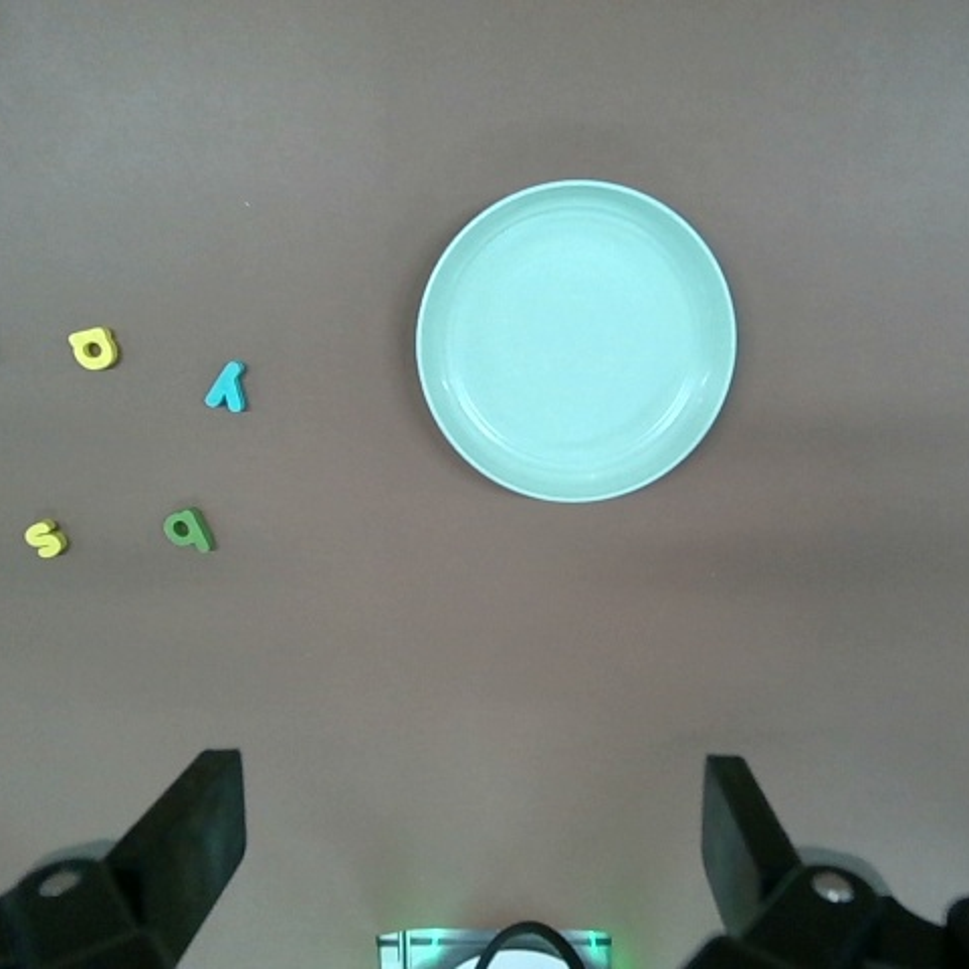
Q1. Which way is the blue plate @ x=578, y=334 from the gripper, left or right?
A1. right

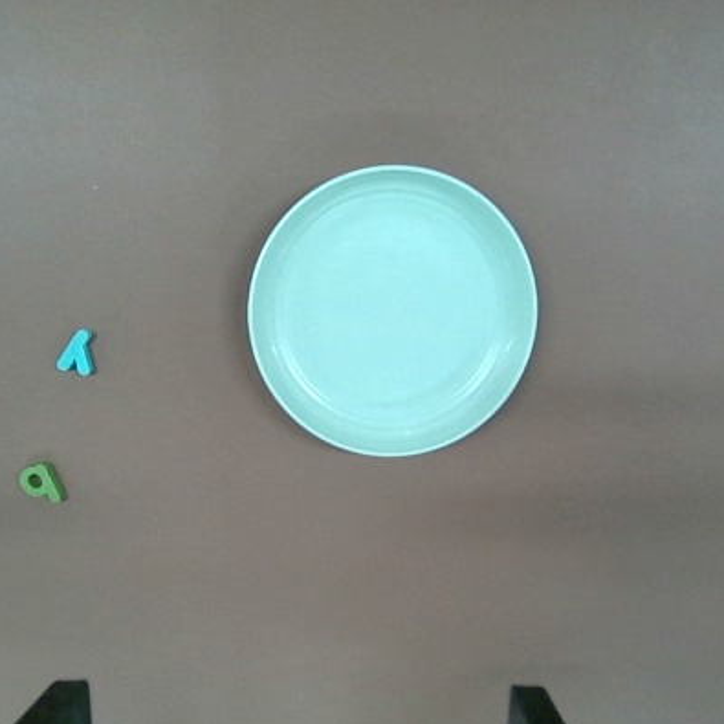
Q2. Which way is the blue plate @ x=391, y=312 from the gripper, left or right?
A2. right

